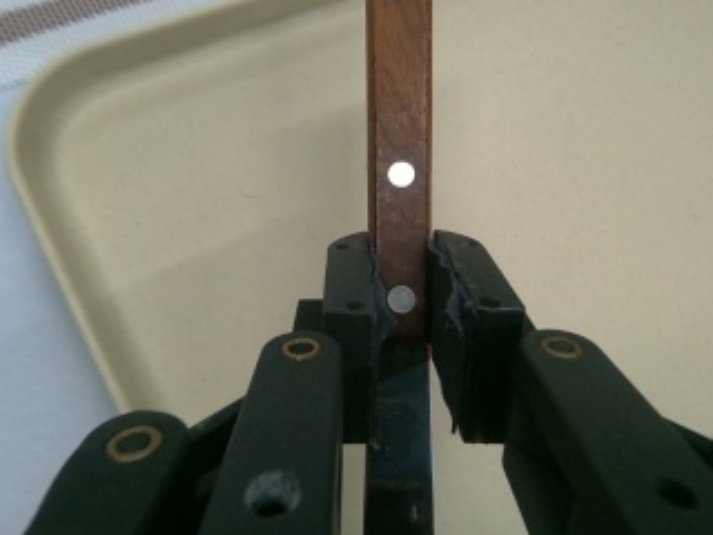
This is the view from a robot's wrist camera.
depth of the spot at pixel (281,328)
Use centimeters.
13.4
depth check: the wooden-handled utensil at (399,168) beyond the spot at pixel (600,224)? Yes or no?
No.
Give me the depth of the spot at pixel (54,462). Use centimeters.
11.6
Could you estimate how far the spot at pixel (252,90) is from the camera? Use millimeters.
155
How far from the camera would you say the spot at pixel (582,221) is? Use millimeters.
164
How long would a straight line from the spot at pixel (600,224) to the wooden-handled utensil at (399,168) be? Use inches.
4.0
